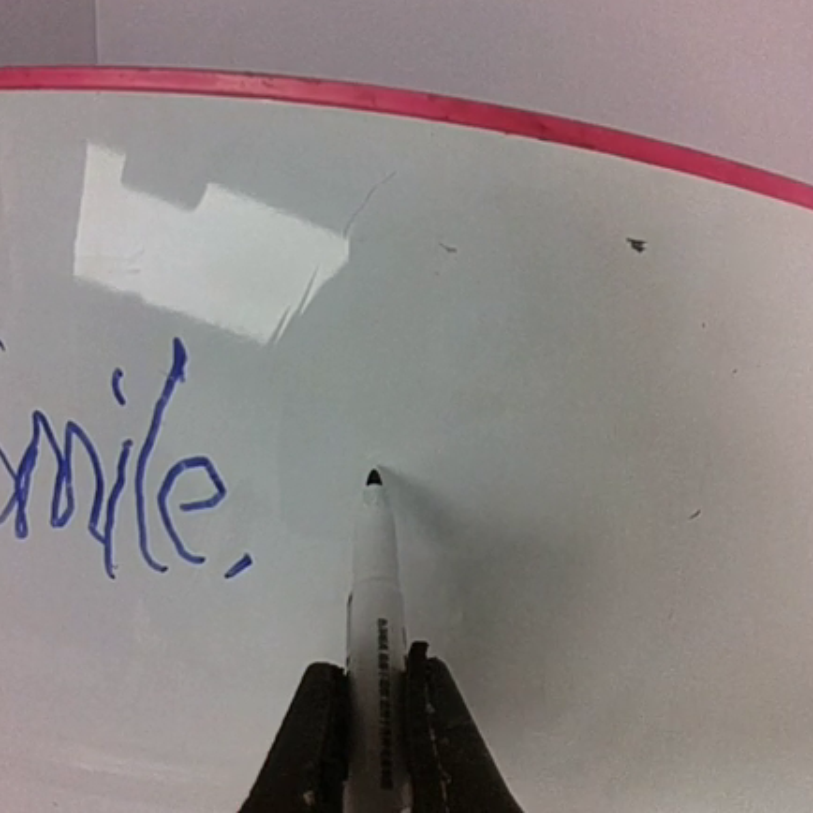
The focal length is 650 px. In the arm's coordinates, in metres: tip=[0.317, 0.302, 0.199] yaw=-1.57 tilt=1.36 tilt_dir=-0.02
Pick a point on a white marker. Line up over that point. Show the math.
White marker: at (379, 785)
Going straight down, the gripper lands at: (386, 688)
Gap right in the image ~ -0.003 m
Gap up in the image ~ -0.020 m
Image right, in the arm's axes = (cos(yaw), sin(yaw)) = (cos(-1.57), sin(-1.57)) = (0.001, -1.000)
Image up, in the arm's axes = (-sin(yaw), cos(yaw)) = (1.000, 0.001)
Move = gap right * image right + gap up * image up = -0.003 * (0.001, -1.000) + (-0.020) * (1.000, 0.001) = (-0.020, 0.003) m
New position = tip + move = (0.317, 0.302) + (-0.020, 0.003) = (0.297, 0.305) m
Length of the move = sqrt((-0.020)**2 + 0.003**2) = 0.02022 m
Lined up before the move (within 0.02 m)? 0.02022 >= 0.02, so no
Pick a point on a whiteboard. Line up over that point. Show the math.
Whiteboard: at (658, 383)
Going straight down, the gripper lands at: (386, 688)
Gap right in the image ~ 0.063 m
Gap up in the image ~ 0.066 m
Image right, in the arm's axes = (cos(yaw), sin(yaw)) = (cos(-1.57), sin(-1.57)) = (0.001, -1.000)
Image up, in the arm's axes = (-sin(yaw), cos(yaw)) = (1.000, 0.001)
Move = gap right * image right + gap up * image up = 0.063 * (0.001, -1.000) + 0.066 * (1.000, 0.001) = (0.066, -0.063) m
New position = tip + move = (0.317, 0.302) + (0.066, -0.063) = (0.383, 0.239) m
Length of the move = sqrt(0.066**2 + (-0.063)**2) = 0.091 m
Lined up before the move (within 0.02 m)? 0.091 >= 0.02, so no
